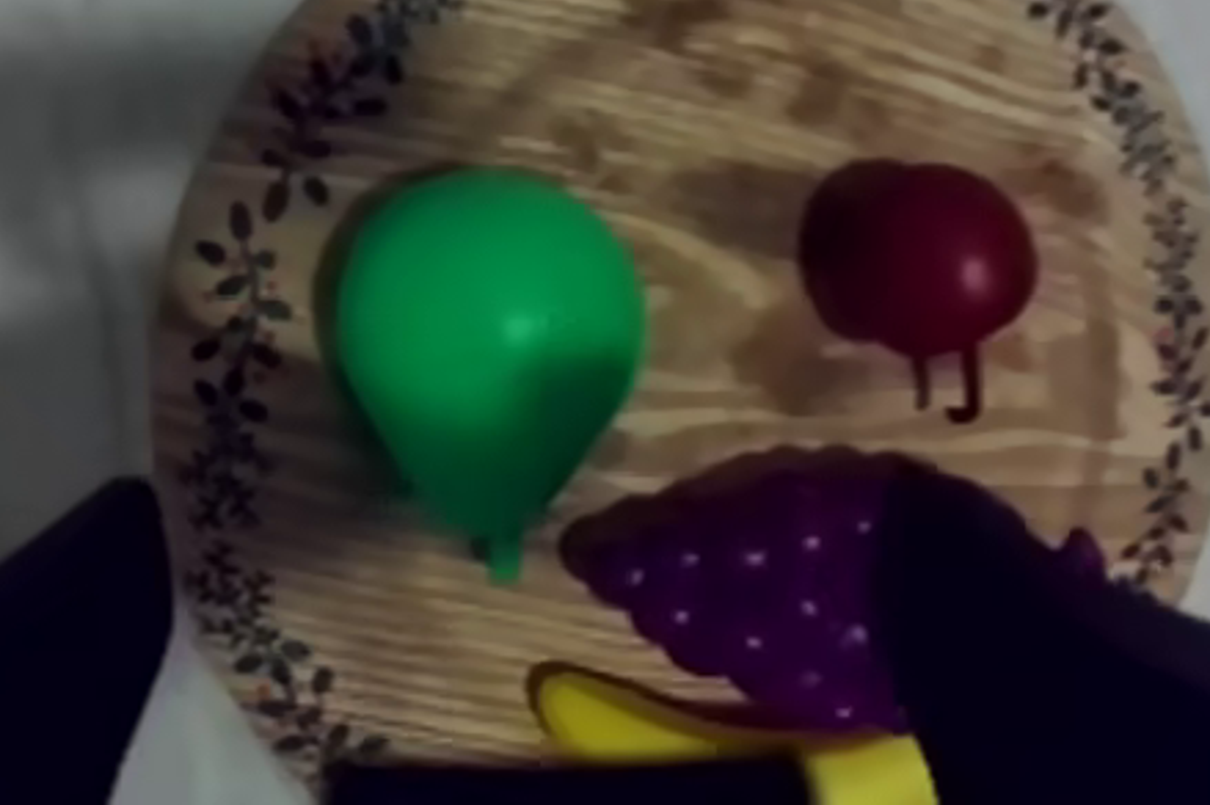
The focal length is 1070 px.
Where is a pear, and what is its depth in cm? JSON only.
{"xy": [486, 351], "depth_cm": 21.6}
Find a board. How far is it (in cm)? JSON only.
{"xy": [673, 20], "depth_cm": 27.0}
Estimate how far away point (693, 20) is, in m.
0.271
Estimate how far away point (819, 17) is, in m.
0.274
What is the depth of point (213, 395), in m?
0.260
